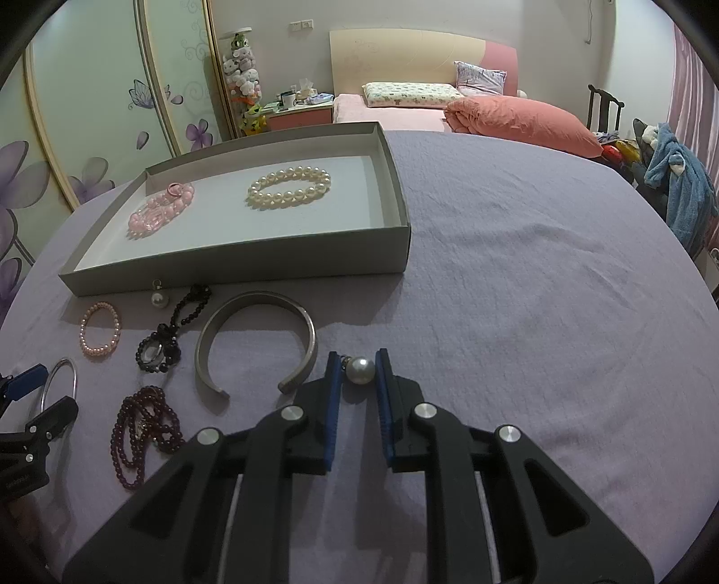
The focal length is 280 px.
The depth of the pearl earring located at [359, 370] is 11.8 centimetres.
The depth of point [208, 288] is 15.7 centimetres.
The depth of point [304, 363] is 12.5 centimetres.
